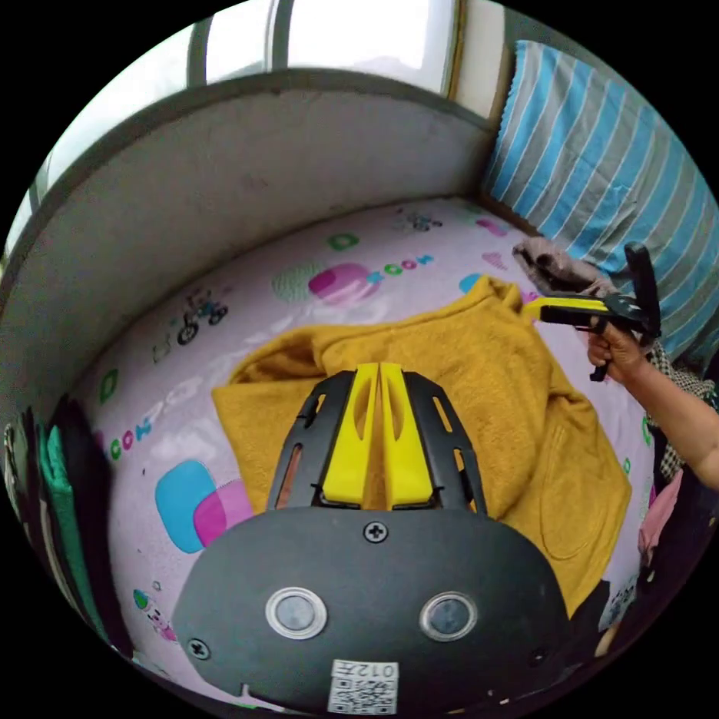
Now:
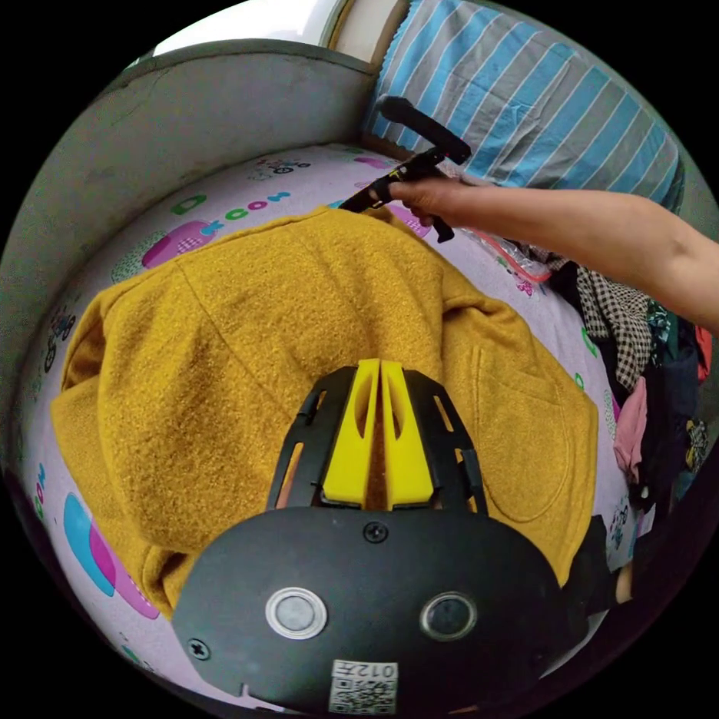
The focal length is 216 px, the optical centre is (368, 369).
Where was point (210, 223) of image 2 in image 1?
[372, 272]
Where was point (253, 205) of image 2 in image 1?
[405, 263]
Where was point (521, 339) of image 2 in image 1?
[590, 425]
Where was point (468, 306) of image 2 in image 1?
[560, 395]
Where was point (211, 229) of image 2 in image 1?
[374, 279]
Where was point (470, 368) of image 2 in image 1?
[552, 442]
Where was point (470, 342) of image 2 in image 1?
[555, 423]
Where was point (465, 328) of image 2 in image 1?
[554, 411]
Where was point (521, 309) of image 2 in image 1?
[596, 401]
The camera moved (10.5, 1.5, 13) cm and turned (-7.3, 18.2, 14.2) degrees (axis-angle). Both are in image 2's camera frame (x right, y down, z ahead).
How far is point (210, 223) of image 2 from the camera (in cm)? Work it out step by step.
Match in image 1: (372, 272)
Lens distortion: too large to triangulate
Estimated depth ≈ 30.0 cm
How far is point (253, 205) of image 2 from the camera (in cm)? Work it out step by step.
Match in image 1: (405, 263)
Lens distortion: too large to triangulate
Estimated depth ≈ 34.6 cm
